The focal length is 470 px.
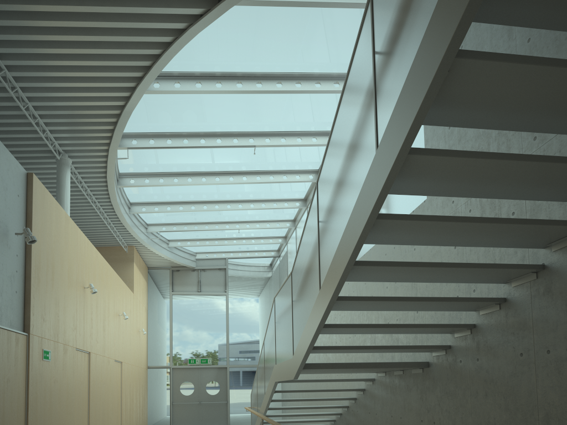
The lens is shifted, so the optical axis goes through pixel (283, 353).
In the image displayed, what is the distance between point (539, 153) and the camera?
11.7ft

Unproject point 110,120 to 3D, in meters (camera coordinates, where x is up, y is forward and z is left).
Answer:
(3.45, 6.98, 2.57)

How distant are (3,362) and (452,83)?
5.08m

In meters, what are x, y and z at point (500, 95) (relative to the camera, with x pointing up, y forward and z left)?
(1.18, 2.15, -0.99)

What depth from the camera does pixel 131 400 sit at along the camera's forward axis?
514 inches

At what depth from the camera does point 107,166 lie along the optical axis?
8346 mm

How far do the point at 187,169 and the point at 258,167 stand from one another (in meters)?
1.50

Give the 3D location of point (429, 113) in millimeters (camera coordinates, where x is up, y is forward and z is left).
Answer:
(1164, 2286, -712)

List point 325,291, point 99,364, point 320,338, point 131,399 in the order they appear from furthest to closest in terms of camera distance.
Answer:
point 131,399 > point 320,338 > point 99,364 > point 325,291

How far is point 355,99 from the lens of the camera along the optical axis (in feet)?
9.88

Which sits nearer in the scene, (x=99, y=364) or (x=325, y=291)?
(x=325, y=291)

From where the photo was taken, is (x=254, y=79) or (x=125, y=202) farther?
(x=125, y=202)

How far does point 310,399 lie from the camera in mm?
8034

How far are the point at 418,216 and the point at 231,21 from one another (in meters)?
4.70

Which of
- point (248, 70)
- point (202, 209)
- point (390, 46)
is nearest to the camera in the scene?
point (390, 46)

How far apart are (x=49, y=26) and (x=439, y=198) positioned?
467 centimetres

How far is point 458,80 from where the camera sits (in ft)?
6.70

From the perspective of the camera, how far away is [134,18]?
5096 mm

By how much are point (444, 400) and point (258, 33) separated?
5223 millimetres

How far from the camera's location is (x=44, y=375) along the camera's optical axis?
6306mm

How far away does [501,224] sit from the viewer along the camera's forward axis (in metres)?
2.96

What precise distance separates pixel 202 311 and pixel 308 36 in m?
11.4

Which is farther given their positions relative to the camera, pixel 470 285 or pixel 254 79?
pixel 254 79
